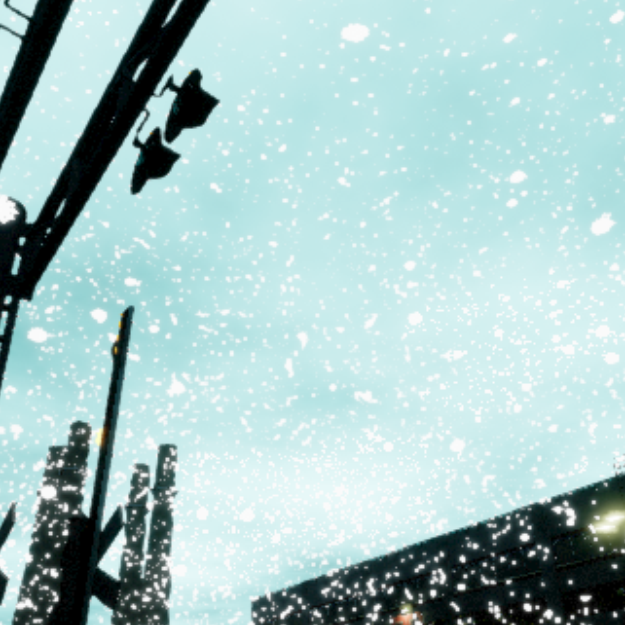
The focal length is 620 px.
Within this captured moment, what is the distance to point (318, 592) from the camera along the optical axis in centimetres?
4910

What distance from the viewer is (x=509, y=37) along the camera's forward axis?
10.8 m

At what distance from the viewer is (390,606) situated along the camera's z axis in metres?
42.3

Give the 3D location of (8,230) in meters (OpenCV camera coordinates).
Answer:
(-3.63, -0.85, 8.28)

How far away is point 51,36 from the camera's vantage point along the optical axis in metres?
5.61

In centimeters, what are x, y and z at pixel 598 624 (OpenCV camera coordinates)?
(1546, 1681, 2974)

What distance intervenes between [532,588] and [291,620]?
25.2 meters

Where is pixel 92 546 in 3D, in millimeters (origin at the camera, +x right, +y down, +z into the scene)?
(-2180, 2378, 6089)

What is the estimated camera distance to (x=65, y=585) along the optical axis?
20.5ft

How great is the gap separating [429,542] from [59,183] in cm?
3965

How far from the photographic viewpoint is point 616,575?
30.1 metres

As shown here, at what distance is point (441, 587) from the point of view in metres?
38.9

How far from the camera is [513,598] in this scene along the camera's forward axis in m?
34.4

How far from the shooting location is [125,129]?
6267 mm

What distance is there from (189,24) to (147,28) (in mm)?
1237
